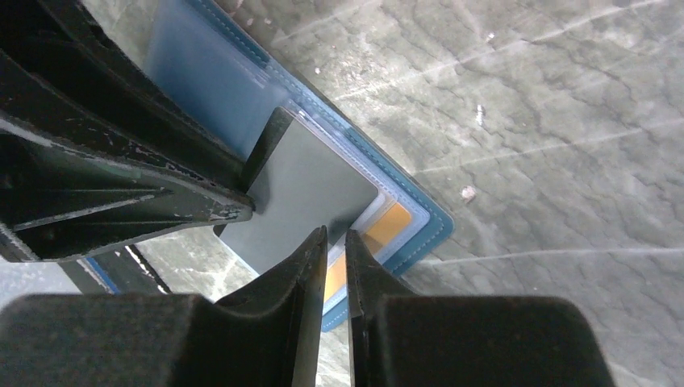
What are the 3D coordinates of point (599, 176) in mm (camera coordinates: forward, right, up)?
(110, 80, 5)

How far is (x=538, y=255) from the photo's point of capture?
0.420 feet

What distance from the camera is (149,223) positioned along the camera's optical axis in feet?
0.479

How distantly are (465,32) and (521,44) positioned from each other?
0.057 ft

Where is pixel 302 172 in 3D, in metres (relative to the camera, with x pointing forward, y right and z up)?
(0.155, -0.020, 0.008)

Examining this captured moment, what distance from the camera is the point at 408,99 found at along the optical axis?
0.128 metres

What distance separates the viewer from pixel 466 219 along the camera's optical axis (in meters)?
0.135

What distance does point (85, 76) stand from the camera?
12.1cm

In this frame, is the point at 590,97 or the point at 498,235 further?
the point at 498,235

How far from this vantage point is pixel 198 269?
230 millimetres

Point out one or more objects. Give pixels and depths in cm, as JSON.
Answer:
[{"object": "orange-gold card", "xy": [387, 226], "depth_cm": 14.8}]

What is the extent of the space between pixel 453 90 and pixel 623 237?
0.243ft

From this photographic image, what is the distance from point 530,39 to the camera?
105 mm

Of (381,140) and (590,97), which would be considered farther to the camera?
(381,140)

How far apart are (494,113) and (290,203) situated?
94 mm

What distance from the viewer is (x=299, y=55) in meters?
0.139

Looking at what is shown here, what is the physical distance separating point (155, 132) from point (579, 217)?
0.533ft
